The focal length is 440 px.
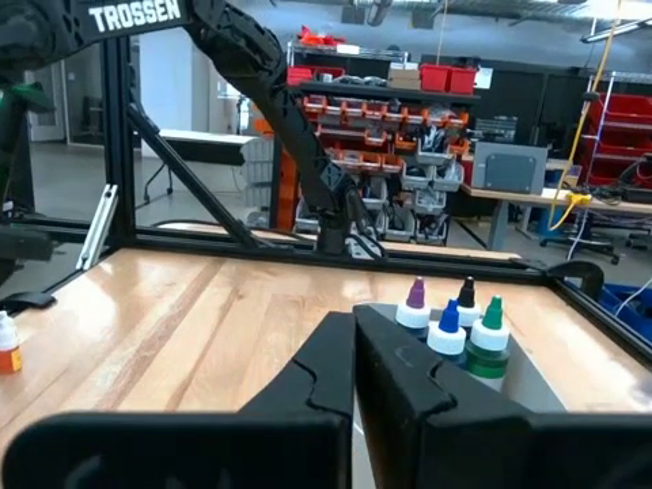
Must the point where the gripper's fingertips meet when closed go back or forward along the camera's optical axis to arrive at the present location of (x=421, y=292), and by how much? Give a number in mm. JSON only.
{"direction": "forward", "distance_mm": 255}

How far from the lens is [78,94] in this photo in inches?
174.95

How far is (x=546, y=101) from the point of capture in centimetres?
387.4

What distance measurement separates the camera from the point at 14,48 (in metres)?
0.322

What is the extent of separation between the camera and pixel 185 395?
38.2cm

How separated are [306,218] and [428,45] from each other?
2968mm

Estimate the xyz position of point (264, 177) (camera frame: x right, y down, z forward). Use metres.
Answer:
(-0.396, -0.427, 2.780)

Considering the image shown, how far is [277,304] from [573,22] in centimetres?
505.3

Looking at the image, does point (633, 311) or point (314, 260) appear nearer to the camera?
point (314, 260)

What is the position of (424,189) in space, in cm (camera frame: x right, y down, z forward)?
(49.4, -27.7, 223.8)

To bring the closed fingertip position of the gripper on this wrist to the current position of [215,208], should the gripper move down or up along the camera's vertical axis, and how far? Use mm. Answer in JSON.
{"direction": "up", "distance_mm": 78}

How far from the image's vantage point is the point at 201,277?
2.113ft

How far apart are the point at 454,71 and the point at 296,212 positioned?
1.106m

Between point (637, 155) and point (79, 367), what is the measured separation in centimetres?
418.2

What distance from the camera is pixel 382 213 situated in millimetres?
2360

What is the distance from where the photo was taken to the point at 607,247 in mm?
3513

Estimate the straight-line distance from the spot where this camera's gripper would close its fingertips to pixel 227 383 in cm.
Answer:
33.1

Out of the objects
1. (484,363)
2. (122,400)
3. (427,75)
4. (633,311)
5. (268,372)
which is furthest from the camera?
(633,311)

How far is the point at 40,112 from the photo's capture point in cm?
37.2

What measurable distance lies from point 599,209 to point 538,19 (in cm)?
304.1

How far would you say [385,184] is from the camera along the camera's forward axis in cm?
228.9

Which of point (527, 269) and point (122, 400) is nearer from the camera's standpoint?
point (122, 400)

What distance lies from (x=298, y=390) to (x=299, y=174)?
2.080ft

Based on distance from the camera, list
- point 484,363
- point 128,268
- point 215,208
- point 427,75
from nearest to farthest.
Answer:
point 484,363
point 128,268
point 215,208
point 427,75

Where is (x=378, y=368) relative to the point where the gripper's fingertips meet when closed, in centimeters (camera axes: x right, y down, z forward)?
(0.3, 0.3, -3.1)

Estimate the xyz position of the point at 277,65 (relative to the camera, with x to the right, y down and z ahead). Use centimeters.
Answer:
(-6.0, -22.1, 54.1)

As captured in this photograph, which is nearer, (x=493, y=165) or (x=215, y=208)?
(x=215, y=208)
